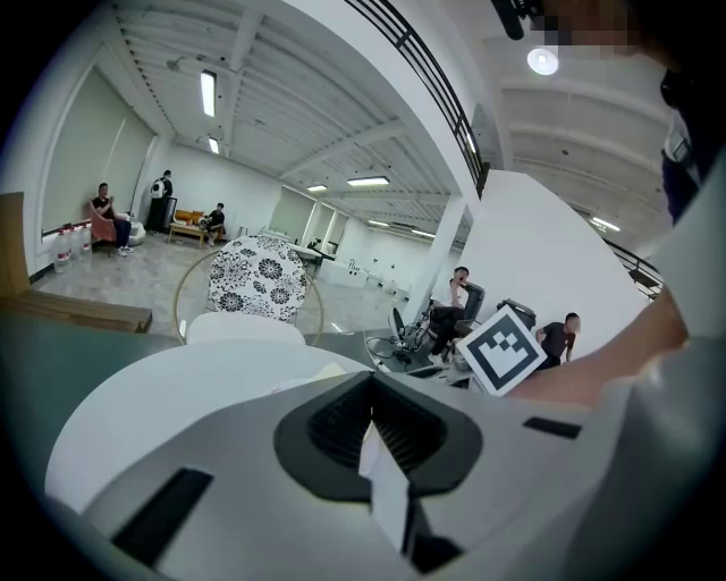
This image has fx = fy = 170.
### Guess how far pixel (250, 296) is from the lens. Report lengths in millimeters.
623 mm

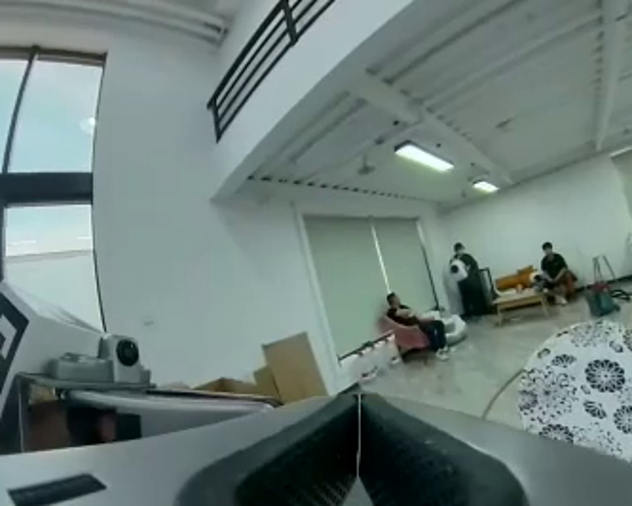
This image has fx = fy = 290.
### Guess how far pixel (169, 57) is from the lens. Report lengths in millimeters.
3129 mm

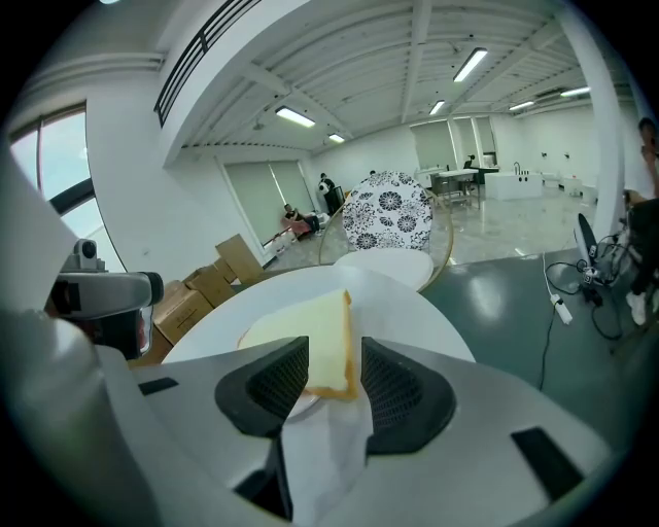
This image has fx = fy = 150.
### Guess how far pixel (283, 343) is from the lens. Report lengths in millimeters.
89 mm

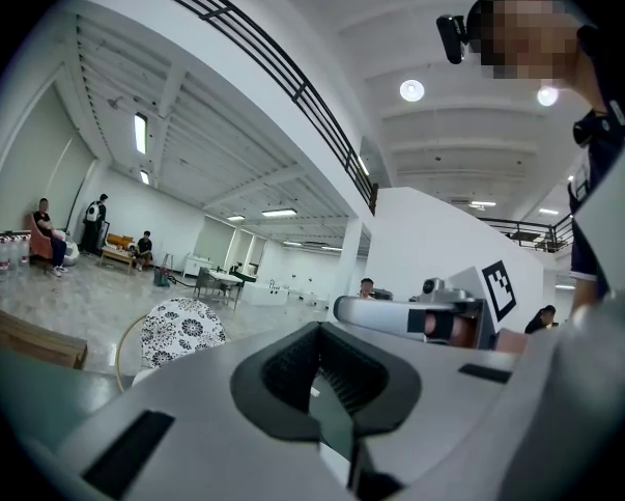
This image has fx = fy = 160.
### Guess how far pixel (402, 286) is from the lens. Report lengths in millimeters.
2922 mm

